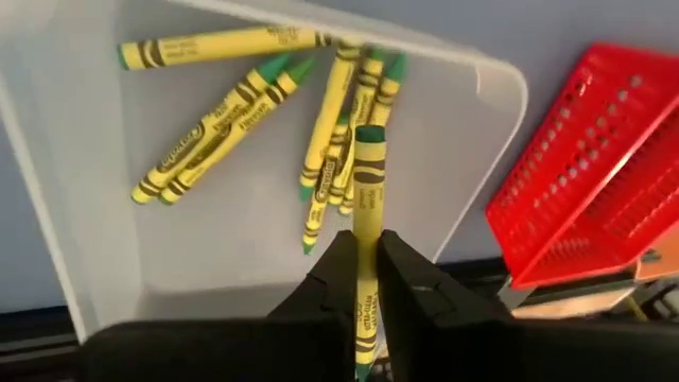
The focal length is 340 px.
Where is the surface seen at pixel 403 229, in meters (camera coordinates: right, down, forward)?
(0.043, 0.025, 0.231)

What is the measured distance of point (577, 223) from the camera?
262 mm

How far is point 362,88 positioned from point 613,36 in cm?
13.9

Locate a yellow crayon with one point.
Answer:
[366,212]

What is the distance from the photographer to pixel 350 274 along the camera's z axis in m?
0.07

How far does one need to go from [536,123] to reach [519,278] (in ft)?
0.31

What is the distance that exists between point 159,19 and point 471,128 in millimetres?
156

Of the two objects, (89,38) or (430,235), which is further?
(430,235)

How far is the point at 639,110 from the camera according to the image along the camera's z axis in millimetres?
150

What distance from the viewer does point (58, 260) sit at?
0.09m

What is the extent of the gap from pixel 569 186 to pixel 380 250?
141 mm

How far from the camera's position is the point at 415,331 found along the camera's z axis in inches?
2.75

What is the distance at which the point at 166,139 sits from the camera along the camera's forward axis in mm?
144

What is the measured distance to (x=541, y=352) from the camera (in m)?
0.04

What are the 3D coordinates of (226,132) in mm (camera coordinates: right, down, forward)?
(-46, -25, 143)

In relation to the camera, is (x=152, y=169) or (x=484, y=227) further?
(x=484, y=227)

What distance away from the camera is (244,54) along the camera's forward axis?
0.13m

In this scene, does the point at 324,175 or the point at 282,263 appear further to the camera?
the point at 282,263
